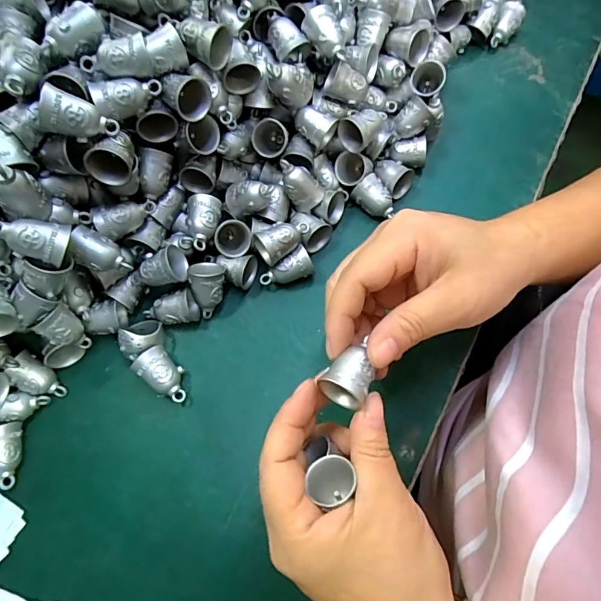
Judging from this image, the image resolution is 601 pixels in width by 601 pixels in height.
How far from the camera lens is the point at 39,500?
267mm

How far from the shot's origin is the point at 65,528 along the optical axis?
0.26 metres

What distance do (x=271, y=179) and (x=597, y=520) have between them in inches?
10.79

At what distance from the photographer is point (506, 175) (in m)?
0.34

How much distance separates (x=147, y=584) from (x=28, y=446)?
11.3cm

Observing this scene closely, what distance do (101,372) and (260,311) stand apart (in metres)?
0.12

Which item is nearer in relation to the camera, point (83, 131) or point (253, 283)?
point (83, 131)

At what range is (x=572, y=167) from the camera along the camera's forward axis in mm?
1179

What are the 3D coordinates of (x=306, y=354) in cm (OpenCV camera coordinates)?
(0.4, 3.7, 29.9)

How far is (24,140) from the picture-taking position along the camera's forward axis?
237 millimetres

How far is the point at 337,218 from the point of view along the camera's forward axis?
1.065 ft

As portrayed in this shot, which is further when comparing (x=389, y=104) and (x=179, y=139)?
(x=389, y=104)

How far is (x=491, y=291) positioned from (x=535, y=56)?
0.959 feet

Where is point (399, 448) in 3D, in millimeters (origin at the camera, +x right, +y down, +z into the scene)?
(62, 94, 275)

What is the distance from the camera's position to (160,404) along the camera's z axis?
28.7cm

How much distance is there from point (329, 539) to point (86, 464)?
0.17 metres

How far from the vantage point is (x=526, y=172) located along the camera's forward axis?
346 mm

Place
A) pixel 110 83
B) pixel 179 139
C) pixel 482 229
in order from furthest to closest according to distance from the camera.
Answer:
1. pixel 179 139
2. pixel 110 83
3. pixel 482 229

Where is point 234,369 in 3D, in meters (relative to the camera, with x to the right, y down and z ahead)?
(-0.045, 0.046, 0.295)

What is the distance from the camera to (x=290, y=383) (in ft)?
0.96

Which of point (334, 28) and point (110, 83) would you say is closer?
point (110, 83)

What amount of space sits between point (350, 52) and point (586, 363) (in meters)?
0.25

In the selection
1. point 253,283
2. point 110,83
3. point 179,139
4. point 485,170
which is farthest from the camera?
point 485,170
